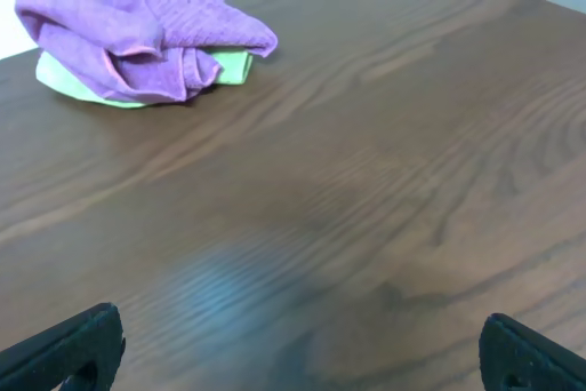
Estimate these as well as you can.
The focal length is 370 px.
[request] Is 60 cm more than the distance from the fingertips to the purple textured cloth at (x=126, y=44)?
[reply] yes
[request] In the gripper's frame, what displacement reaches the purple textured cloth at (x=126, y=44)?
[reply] 15.0 cm left, 6.5 cm up, 27.1 cm forward
